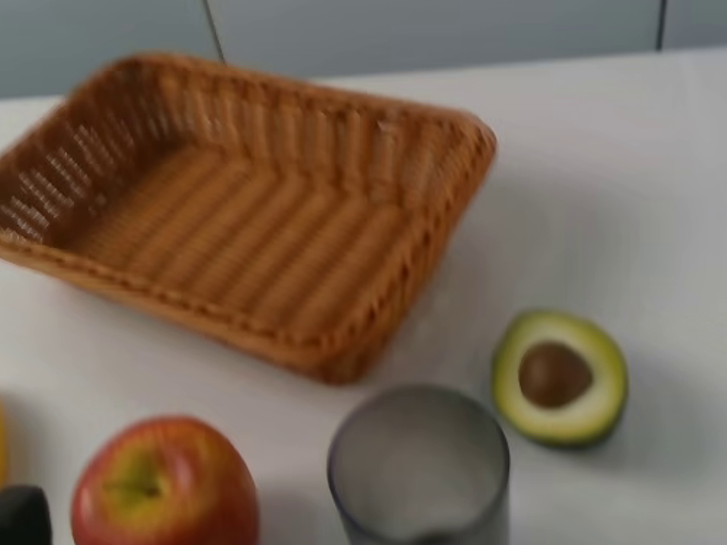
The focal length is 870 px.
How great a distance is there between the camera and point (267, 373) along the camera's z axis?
492 mm

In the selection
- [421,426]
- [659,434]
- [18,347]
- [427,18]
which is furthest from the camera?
[427,18]

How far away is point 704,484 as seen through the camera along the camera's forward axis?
1.350ft

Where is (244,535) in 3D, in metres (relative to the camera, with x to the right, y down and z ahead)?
(-0.052, 0.114, 0.379)

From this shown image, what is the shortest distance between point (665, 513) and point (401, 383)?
0.482 feet

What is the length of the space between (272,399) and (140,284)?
94 mm

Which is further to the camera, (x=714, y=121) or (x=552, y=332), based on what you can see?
(x=714, y=121)

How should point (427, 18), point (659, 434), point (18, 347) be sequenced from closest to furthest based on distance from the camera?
point (659, 434)
point (18, 347)
point (427, 18)

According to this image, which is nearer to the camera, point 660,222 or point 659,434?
point 659,434

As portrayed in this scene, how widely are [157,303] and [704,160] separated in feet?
1.171

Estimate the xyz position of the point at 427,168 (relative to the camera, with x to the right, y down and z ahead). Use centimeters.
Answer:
(3.9, -6.4, 54.1)

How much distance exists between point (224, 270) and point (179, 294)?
0.077m

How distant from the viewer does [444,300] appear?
514mm

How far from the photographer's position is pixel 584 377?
1.356 feet

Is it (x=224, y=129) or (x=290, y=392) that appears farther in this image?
(x=224, y=129)

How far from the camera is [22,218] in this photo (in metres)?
0.550

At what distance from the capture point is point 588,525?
1.327 ft

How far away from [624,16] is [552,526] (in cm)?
56.7

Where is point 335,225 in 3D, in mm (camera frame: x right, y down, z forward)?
(-17, -30, 547)

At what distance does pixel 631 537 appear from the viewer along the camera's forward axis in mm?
398

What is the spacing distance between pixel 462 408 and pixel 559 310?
0.168m

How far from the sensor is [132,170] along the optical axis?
608mm

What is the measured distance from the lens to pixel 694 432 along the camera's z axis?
431 mm
